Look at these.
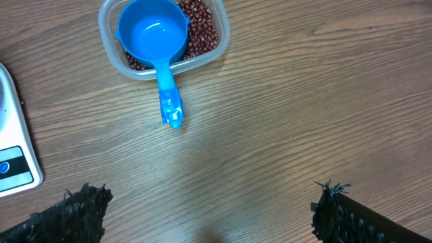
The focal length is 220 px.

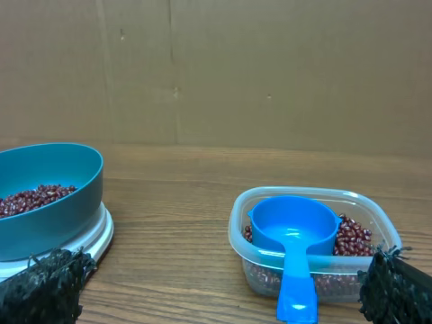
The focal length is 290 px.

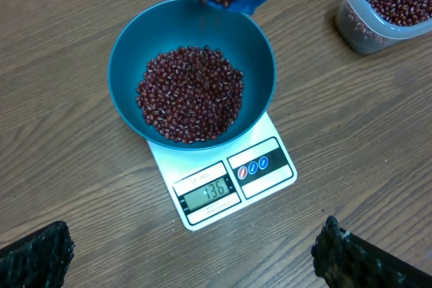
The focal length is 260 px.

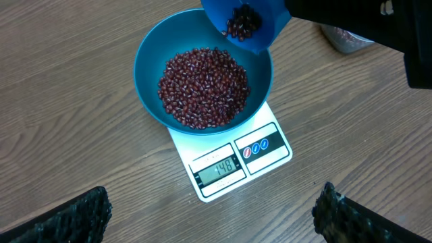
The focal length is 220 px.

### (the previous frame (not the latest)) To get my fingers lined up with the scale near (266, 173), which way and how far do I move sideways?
Right 8.5 centimeters

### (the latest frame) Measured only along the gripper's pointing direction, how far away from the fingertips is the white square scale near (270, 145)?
20.7 centimeters

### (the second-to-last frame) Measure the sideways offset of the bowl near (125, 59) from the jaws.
Left 8.0 centimeters

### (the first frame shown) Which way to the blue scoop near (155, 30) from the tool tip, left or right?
Left

